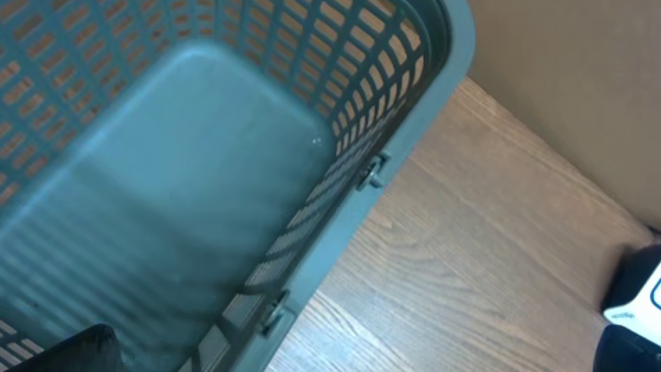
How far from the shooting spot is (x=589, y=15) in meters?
0.495

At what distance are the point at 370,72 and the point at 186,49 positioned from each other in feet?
0.796

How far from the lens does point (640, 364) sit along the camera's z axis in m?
0.072

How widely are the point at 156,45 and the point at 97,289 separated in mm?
268

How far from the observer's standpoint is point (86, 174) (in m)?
0.488

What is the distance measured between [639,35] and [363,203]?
1.351 feet

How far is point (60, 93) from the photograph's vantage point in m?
0.423

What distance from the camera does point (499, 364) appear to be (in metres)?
0.547

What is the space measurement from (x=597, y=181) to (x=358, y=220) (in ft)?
1.770

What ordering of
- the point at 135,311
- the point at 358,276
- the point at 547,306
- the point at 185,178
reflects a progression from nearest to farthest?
the point at 135,311 < the point at 185,178 < the point at 358,276 < the point at 547,306

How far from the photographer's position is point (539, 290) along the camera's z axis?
23.10 inches

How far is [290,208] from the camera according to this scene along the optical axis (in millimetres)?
521

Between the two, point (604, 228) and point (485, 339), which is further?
point (604, 228)

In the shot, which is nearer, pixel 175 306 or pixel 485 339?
pixel 175 306

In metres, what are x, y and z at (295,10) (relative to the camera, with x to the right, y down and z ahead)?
(-0.034, -0.172, 0.447)

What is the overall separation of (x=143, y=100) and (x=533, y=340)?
56.1 cm

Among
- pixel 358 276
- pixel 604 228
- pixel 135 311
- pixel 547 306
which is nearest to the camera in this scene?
pixel 135 311

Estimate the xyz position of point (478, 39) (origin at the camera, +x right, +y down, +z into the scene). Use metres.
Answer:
(0.205, -0.203, 0.618)

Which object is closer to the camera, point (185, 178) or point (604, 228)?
point (185, 178)

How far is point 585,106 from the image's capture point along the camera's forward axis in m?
0.579

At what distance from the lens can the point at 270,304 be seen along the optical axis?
248 mm

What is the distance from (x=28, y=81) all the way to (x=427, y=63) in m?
0.337

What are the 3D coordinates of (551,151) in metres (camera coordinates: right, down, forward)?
(0.328, -0.050, 0.654)
